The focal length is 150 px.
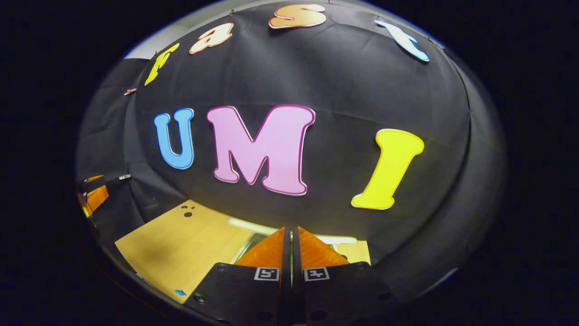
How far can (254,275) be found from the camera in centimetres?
5.8

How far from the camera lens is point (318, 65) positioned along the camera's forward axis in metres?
0.275

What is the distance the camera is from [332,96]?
11.97 inches

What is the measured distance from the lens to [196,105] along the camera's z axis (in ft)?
1.286

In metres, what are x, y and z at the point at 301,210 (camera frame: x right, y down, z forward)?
(0.042, 0.166, 0.489)

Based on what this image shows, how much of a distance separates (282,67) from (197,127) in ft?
1.181

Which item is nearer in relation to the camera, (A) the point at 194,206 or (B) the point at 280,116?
(B) the point at 280,116

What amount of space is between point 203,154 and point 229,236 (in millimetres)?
436

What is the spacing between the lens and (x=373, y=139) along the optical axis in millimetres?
321

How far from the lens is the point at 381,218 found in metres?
0.431

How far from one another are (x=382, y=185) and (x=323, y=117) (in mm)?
281

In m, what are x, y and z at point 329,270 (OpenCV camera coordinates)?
(0.023, 0.068, 0.063)

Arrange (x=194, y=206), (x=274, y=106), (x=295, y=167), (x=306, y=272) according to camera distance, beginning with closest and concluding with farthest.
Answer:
1. (x=306, y=272)
2. (x=274, y=106)
3. (x=295, y=167)
4. (x=194, y=206)

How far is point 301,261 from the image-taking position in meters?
0.083

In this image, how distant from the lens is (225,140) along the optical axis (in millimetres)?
421

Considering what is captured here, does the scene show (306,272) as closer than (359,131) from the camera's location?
Yes

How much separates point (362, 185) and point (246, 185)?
0.381 m

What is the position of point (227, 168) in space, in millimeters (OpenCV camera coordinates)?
(-214, 1, 474)

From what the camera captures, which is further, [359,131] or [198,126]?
[198,126]

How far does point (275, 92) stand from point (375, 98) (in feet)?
0.844

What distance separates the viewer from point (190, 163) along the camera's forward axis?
50.6cm

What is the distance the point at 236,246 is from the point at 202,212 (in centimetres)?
36.2

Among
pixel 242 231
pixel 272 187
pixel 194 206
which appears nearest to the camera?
pixel 272 187
